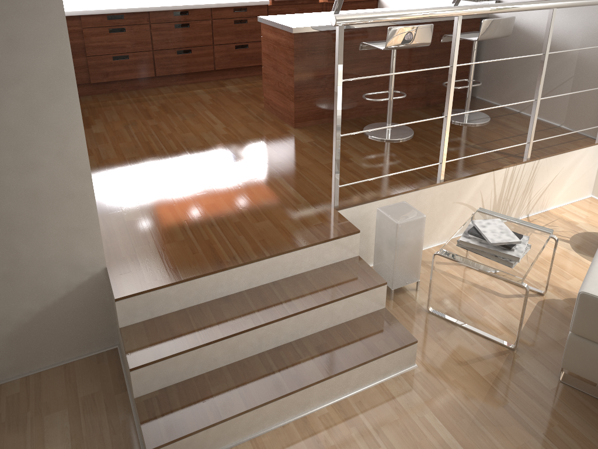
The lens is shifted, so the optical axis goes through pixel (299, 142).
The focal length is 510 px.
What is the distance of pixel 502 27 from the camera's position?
12.7 ft

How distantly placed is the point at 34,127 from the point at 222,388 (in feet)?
4.19

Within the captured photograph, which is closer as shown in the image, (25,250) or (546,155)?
(25,250)

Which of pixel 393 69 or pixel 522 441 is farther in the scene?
pixel 393 69

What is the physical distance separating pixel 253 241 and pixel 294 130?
1.59 meters

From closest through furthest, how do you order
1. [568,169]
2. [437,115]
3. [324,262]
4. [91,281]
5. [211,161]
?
1. [91,281]
2. [324,262]
3. [211,161]
4. [568,169]
5. [437,115]

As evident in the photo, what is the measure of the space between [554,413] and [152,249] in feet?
6.24

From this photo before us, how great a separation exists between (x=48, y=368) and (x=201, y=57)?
3478mm

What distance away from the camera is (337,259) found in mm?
2613

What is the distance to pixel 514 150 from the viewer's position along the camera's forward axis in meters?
3.62

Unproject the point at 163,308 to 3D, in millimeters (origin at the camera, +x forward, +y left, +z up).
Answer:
(2239, 594, -728)

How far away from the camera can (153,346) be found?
207 cm

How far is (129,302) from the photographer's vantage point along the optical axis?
215cm

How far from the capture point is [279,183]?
312 centimetres

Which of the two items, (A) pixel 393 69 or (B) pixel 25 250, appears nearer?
(B) pixel 25 250

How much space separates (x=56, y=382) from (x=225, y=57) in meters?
3.68

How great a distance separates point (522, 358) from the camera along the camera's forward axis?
2411 mm

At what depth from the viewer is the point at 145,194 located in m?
2.99

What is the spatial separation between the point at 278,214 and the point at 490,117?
7.78ft

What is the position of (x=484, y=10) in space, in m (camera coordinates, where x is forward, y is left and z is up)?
(2.85, -1.03, 0.73)

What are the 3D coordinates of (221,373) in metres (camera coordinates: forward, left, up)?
(2.14, 0.32, -0.96)

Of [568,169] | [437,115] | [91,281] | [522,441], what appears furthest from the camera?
[437,115]

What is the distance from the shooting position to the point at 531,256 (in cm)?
249
